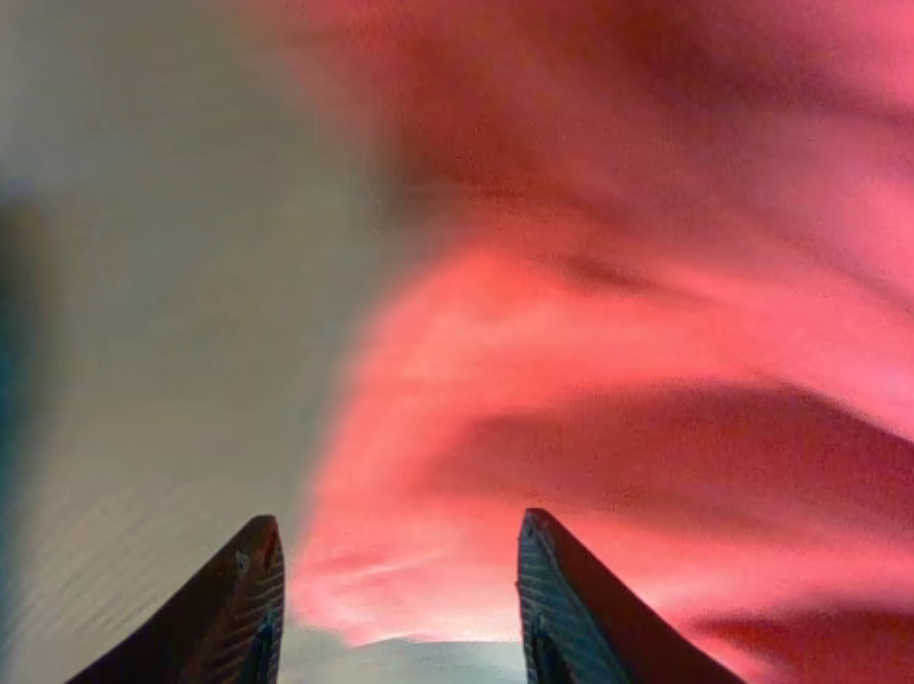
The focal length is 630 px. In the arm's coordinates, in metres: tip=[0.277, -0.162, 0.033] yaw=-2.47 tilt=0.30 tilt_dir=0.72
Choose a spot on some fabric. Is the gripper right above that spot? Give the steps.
Fabric: pixel (692, 352)
Where the gripper would land: (463, 398)
Offset right in the image: about 0.043 m
Offset up in the image: about 0.018 m
Image right, in the arm's axes = (cos(yaw), sin(yaw)) = (cos(-2.47), sin(-2.47)) = (-0.783, -0.622)
Image up, in the arm's axes = (-sin(yaw), cos(yaw)) = (0.622, -0.783)
Move = offset right * image right + offset up * image up = 0.043 * (-0.783, -0.622) + 0.018 * (0.622, -0.783) = (-0.022, -0.041) m
Target = tip + move = (0.277, -0.162) + (-0.022, -0.041) = (0.255, -0.203) m
Distance to move = sqrt((-0.022)^2 + (-0.041)^2) = 0.047 m
Lined up (within 0.02 m)? 0.047 >= 0.02, so no
